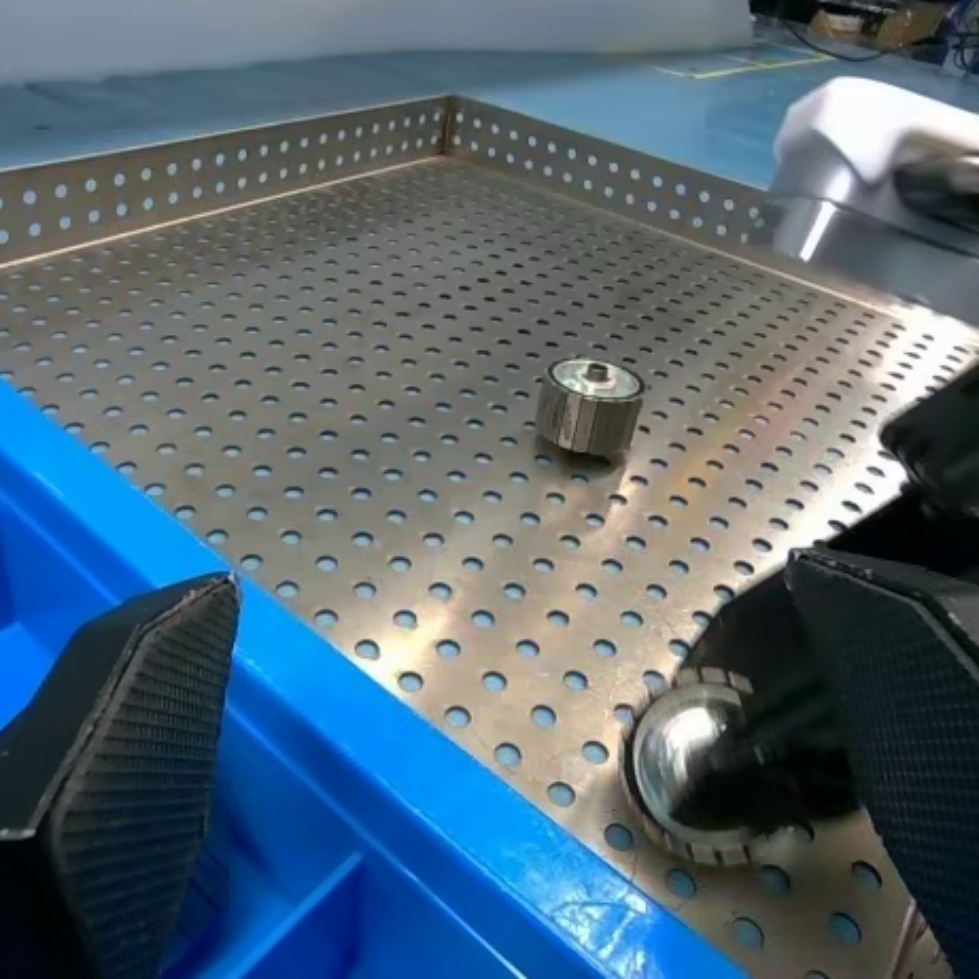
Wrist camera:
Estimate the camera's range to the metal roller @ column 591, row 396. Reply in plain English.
The camera sees the metal roller @ column 591, row 396 at a depth of 295 millimeters.
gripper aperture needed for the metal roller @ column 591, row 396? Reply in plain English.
A gripper closing on the metal roller @ column 591, row 396 needs an opening of about 36 millimeters.
